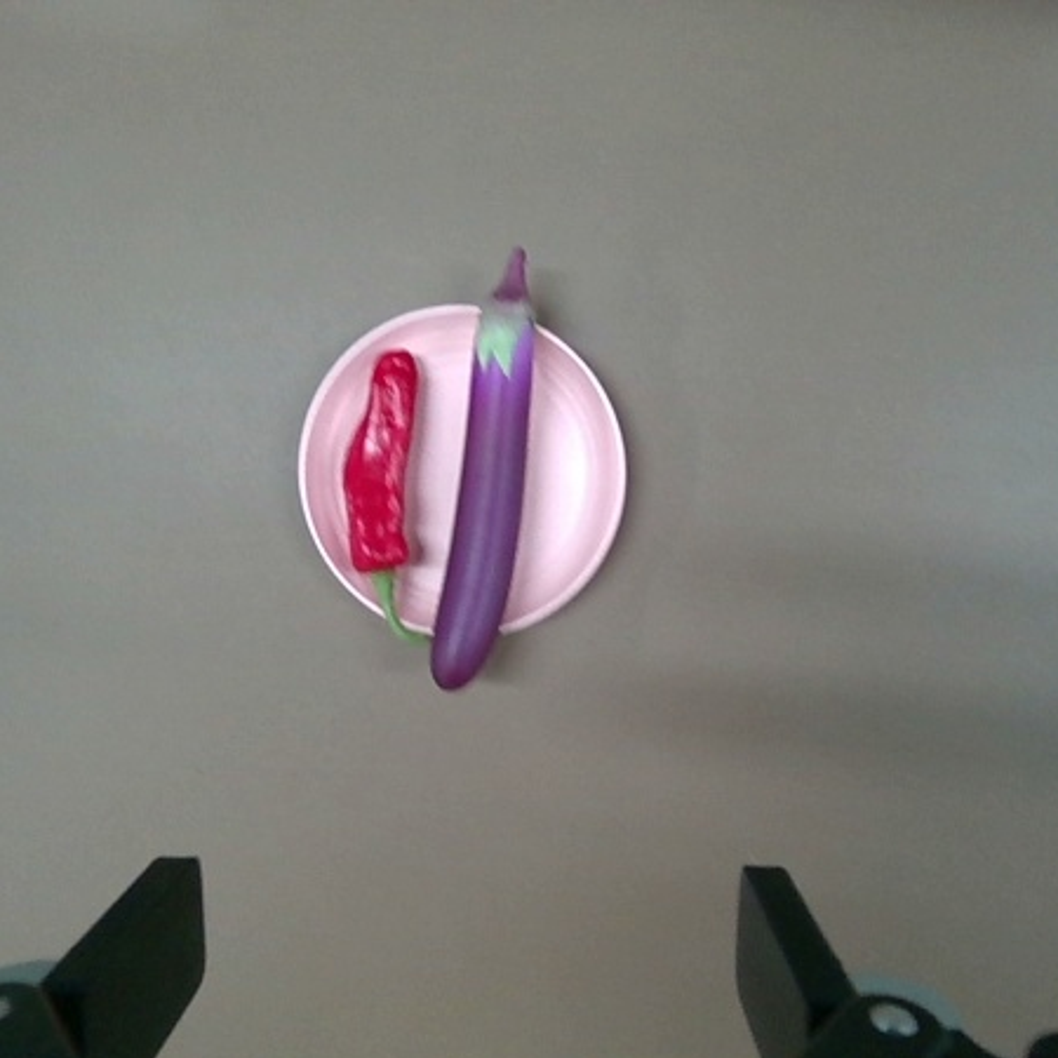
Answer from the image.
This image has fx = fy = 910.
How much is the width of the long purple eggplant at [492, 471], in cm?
3.6 cm.
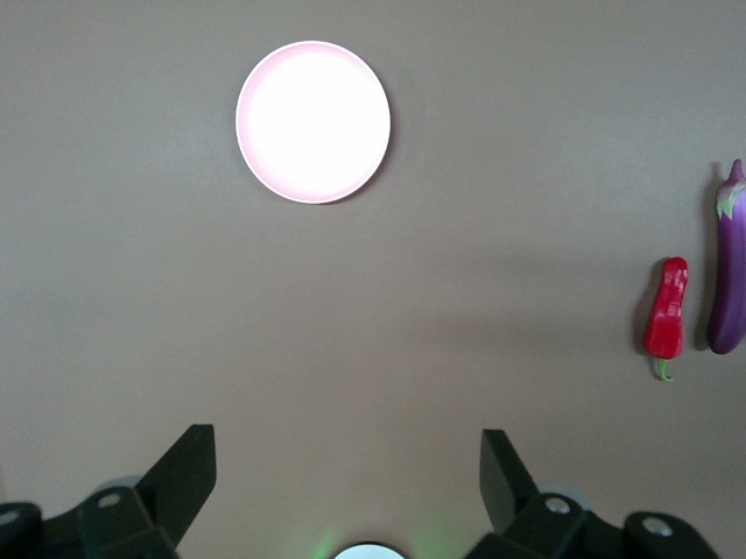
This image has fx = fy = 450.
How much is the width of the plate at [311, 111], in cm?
19.8 cm.
